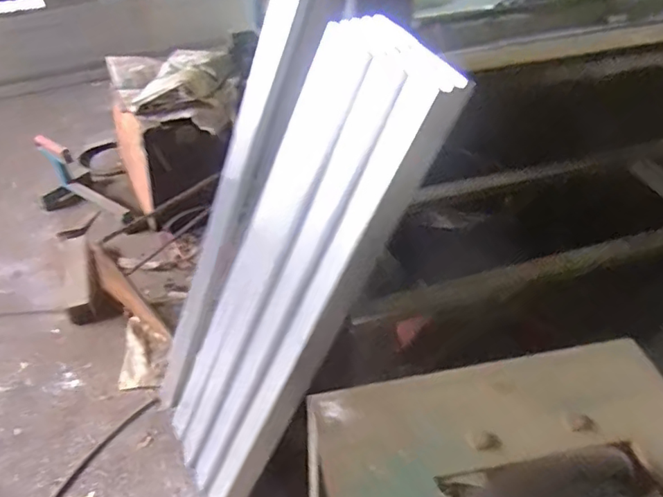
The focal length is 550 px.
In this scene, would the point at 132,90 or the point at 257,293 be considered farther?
the point at 132,90

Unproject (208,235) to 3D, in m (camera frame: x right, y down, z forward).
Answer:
(-0.299, -0.031, 1.308)

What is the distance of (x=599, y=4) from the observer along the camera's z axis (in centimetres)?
243.1

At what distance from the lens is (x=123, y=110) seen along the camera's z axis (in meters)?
1.691

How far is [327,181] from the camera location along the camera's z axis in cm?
95.4

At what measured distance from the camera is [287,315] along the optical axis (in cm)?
106.3

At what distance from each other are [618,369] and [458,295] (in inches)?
12.65

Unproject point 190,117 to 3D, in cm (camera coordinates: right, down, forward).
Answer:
(-43.2, -40.1, 164.8)

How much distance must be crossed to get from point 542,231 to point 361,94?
2.669 feet

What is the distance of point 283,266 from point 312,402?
1.207 feet

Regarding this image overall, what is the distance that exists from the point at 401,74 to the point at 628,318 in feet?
3.412

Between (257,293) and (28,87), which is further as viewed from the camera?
(28,87)

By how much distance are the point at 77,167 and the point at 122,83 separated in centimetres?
51.5

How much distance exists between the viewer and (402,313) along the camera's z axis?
1007 millimetres

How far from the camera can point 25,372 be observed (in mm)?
1577

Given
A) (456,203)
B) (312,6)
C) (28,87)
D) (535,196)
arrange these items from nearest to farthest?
1. (312,6)
2. (456,203)
3. (535,196)
4. (28,87)

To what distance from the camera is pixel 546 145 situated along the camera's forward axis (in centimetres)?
153.5

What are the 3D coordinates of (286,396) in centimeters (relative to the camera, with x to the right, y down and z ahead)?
(-9.5, 30.9, 113.8)

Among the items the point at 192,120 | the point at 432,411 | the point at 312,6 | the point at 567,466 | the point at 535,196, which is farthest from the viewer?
the point at 192,120

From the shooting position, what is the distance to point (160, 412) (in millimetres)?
1482

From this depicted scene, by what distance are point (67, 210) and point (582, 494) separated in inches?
78.16

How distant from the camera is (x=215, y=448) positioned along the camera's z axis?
1.310m

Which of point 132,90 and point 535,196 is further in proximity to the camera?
point 132,90
